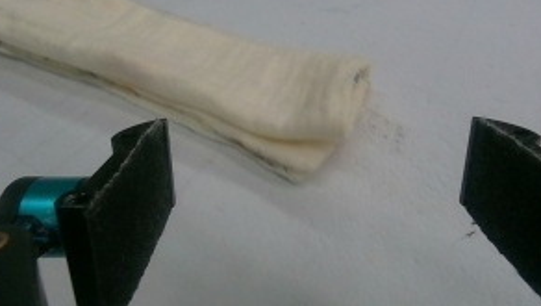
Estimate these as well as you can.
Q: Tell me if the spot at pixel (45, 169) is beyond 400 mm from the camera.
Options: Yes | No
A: No
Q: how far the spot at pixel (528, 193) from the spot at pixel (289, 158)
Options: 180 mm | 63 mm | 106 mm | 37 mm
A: 106 mm
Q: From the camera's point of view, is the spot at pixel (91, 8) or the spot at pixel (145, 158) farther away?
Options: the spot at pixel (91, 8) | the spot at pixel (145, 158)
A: the spot at pixel (91, 8)
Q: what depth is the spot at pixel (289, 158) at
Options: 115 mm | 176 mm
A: 176 mm
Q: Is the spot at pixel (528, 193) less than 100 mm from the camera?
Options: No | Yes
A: Yes
